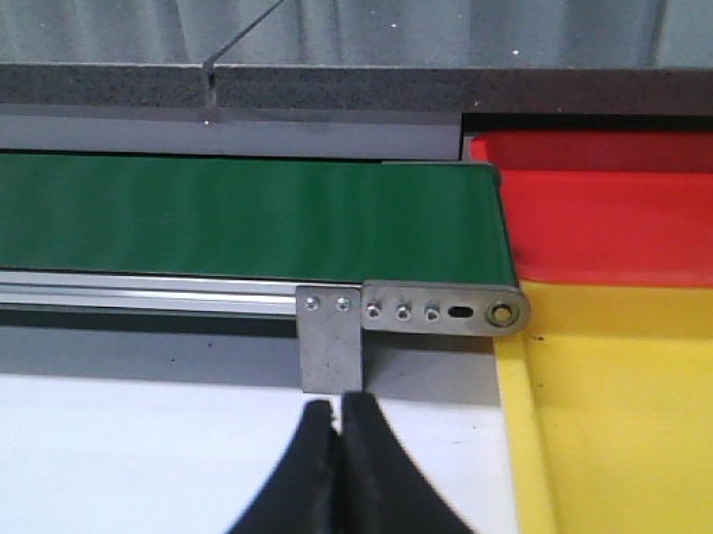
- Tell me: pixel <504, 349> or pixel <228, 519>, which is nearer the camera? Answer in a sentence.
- Between pixel <504, 349> and pixel <228, 519>, the one more in the foreground is pixel <228, 519>.
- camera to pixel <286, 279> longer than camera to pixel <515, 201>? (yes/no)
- No.
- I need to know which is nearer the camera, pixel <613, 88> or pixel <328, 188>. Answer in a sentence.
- Between pixel <613, 88> and pixel <328, 188>, the one more in the foreground is pixel <328, 188>.
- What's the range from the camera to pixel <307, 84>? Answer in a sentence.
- Pixel <307, 84> has a depth from the camera of 593 mm.
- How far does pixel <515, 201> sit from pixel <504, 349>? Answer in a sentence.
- The distance separating pixel <504, 349> and pixel <515, 201> is roughly 245 mm.
